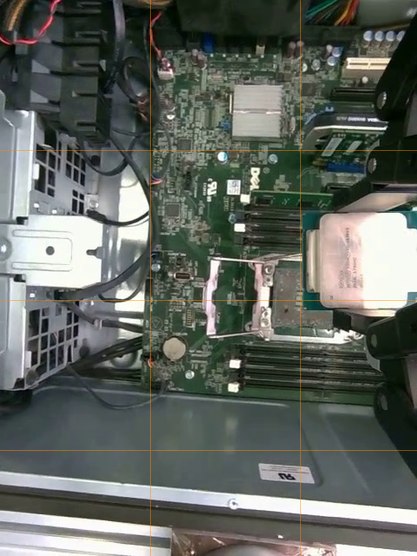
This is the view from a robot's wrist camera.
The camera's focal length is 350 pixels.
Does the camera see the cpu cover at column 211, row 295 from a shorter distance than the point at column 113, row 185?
yep
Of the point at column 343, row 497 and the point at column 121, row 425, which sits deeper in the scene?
the point at column 121, row 425
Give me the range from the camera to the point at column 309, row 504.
15.8 centimetres
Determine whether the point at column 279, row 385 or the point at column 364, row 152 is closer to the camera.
the point at column 364, row 152
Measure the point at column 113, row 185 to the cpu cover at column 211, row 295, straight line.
14.7 centimetres
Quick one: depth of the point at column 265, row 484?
18.6 centimetres
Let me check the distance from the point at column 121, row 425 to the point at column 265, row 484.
11.1 centimetres
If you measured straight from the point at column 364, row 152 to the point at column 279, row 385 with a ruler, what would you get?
20.1 centimetres
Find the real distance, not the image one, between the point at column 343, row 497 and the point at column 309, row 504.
3.2 centimetres
